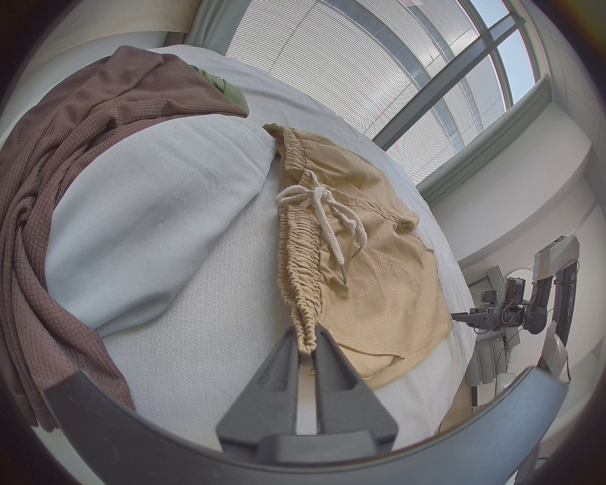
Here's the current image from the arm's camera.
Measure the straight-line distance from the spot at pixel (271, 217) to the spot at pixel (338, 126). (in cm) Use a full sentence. distance from the spot at pixel (271, 217) to the spot at pixel (338, 126) is roughly 60.4 centimeters
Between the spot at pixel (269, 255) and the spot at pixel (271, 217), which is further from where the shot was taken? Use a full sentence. Between the spot at pixel (271, 217) and the spot at pixel (269, 255), the greater distance from the camera belongs to the spot at pixel (271, 217).
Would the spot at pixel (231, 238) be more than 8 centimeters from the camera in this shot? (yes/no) yes
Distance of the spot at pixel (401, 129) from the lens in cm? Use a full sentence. The camera is separated from the spot at pixel (401, 129) by 104.8 centimeters.
